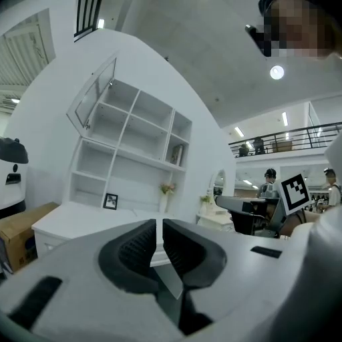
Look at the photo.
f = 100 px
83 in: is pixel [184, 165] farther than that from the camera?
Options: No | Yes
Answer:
No
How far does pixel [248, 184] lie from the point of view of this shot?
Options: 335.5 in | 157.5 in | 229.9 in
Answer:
229.9 in
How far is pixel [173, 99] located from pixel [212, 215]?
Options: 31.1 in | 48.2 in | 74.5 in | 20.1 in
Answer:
74.5 in
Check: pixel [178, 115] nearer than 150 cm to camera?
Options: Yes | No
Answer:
Yes
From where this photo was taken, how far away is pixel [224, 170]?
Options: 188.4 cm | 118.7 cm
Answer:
188.4 cm
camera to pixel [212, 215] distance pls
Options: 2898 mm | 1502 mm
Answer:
1502 mm
